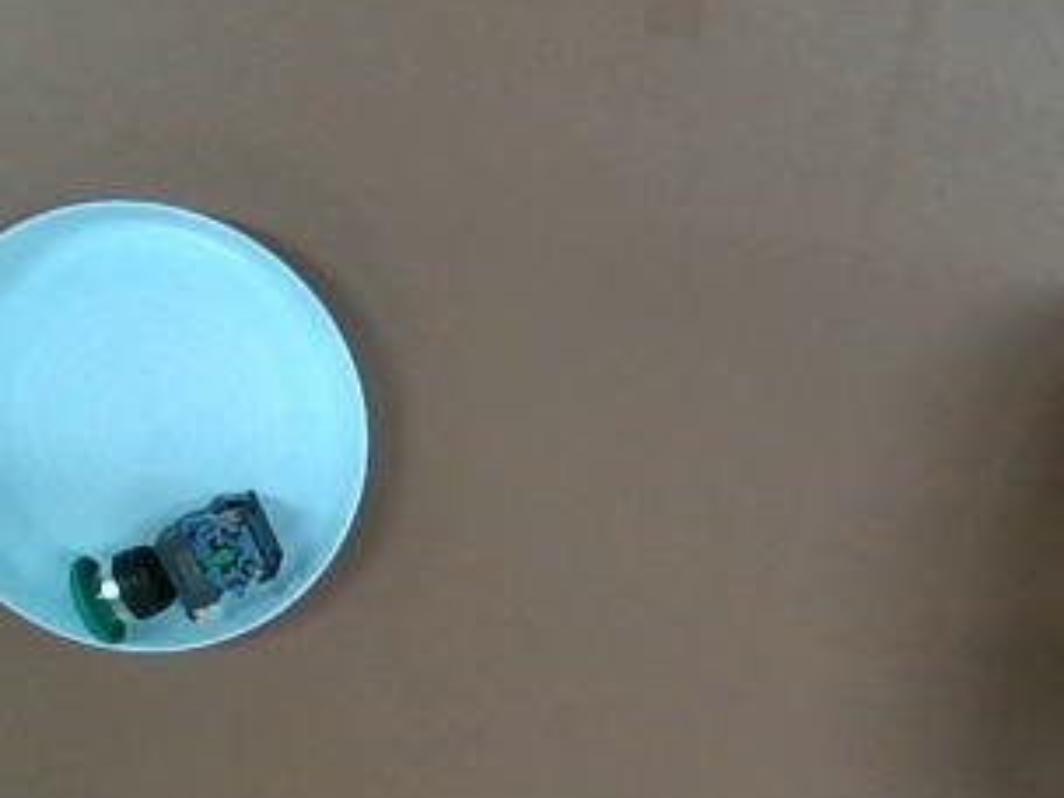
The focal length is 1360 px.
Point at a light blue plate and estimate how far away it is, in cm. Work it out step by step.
Position in the image: (120, 362)
Endpoints: (134, 204), (134, 649)
Apparent span = 649 - 204 = 445 px
Actual span ≈ 18.1 cm
Distance = focal length · actual span / apparent span = 1360 · 18.1 / 445 = 55.3 cm
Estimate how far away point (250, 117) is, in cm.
52.8
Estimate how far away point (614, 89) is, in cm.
52.9
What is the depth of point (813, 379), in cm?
55.8
